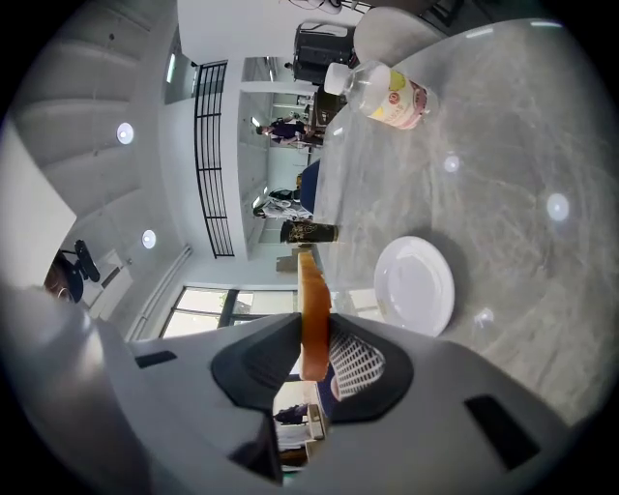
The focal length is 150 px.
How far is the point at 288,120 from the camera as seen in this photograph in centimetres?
210.3

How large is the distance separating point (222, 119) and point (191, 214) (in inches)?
113.48

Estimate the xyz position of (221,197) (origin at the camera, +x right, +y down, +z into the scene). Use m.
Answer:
(-2.658, -1.334, 3.701)

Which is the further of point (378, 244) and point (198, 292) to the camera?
point (198, 292)

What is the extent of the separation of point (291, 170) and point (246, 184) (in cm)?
231.3

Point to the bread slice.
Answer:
[312,289]

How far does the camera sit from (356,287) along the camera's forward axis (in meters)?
0.383

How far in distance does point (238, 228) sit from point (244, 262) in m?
1.177

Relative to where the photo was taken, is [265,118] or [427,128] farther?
[265,118]

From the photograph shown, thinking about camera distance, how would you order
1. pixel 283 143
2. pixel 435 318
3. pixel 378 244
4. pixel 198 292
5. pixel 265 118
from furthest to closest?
pixel 265 118
pixel 198 292
pixel 283 143
pixel 378 244
pixel 435 318

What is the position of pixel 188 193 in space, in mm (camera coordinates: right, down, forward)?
(-3665, -1470, 3385)

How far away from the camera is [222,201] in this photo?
12.398ft

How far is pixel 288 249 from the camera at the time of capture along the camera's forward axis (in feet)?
17.877

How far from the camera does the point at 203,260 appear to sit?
4372 millimetres

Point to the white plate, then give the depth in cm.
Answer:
[416,287], 18.4 cm

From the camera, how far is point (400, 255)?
217mm

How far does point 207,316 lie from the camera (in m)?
3.217

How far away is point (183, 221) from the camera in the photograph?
377.1 centimetres

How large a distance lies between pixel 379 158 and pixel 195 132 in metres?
4.740
